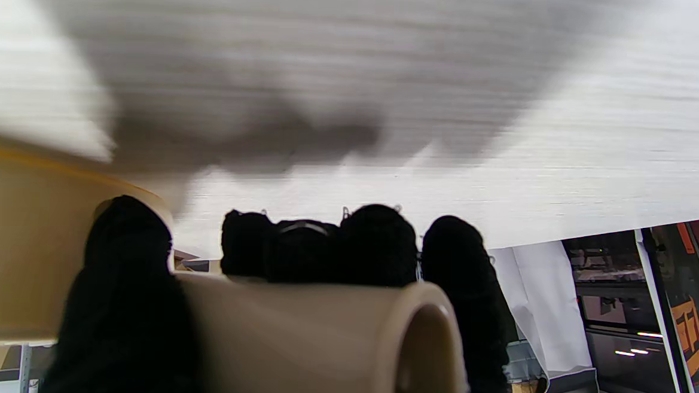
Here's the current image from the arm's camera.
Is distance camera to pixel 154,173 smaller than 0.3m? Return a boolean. True
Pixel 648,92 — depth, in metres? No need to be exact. About 0.08m.
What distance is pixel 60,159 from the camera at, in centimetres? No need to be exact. About 9cm.
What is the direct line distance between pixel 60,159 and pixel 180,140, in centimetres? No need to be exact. About 3cm.
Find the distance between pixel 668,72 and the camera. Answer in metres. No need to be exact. About 0.07m.
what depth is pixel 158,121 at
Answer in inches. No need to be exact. About 3in.
